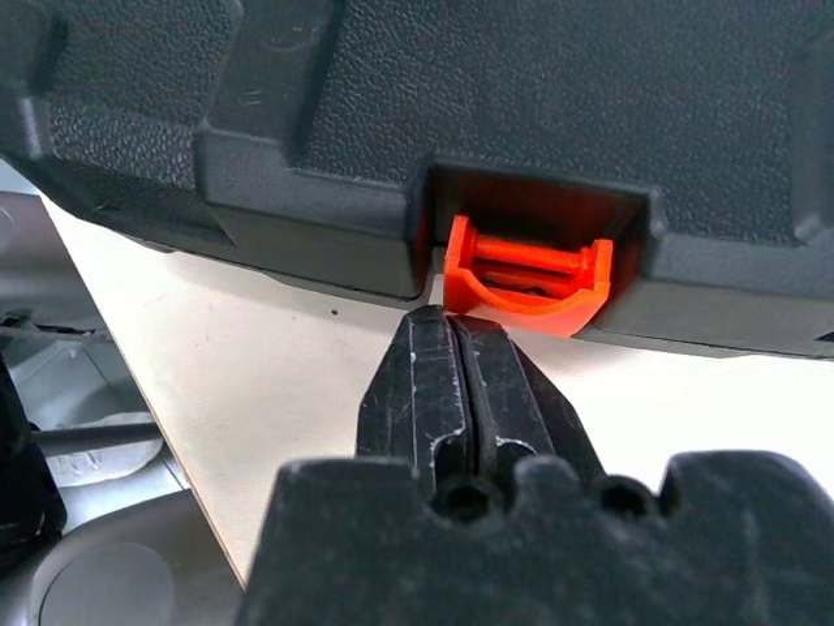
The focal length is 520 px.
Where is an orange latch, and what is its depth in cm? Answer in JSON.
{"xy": [534, 287], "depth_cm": 8.5}
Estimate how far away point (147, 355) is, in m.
0.15
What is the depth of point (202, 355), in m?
0.14
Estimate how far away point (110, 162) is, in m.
0.08
